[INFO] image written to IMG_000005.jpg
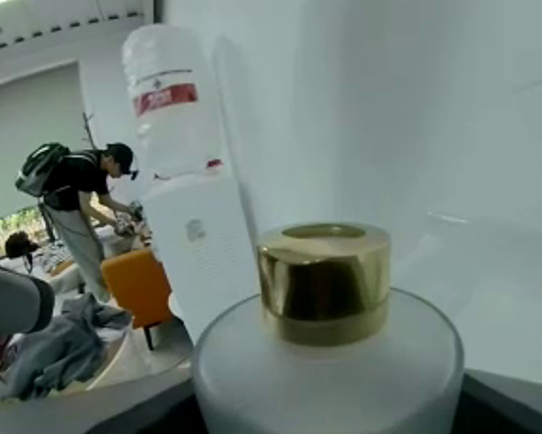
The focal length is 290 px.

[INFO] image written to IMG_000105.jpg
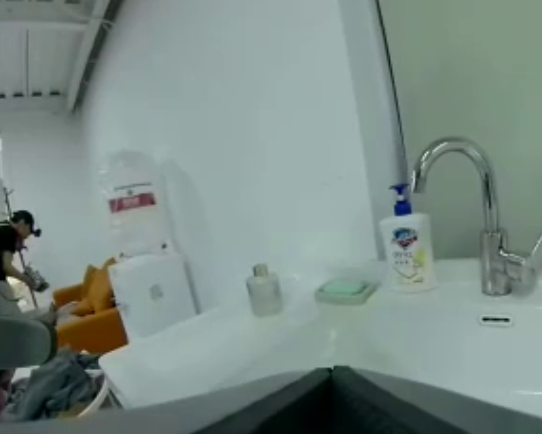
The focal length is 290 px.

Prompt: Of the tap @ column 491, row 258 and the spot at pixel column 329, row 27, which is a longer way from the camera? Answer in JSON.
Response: {"value": "spot at pixel column 329, row 27"}

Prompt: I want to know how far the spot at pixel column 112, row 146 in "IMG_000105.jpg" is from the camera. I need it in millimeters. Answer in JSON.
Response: {"value_mm": 2189}

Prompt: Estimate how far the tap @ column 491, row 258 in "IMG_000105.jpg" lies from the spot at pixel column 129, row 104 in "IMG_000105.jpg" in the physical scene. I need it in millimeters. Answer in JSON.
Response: {"value_mm": 2041}

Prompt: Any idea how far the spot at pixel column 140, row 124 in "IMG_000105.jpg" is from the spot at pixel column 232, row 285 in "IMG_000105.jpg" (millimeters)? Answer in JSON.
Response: {"value_mm": 1126}

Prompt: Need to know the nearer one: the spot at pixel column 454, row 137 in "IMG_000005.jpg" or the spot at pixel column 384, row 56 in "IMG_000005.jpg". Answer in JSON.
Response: {"value": "spot at pixel column 454, row 137 in \"IMG_000005.jpg\""}

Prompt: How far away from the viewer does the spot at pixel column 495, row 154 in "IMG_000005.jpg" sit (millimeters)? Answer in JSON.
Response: {"value_mm": 173}

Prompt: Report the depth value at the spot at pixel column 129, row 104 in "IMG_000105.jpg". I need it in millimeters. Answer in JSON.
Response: {"value_mm": 1762}

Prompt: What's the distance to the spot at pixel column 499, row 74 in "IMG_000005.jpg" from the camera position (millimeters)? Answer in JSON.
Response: {"value_mm": 153}

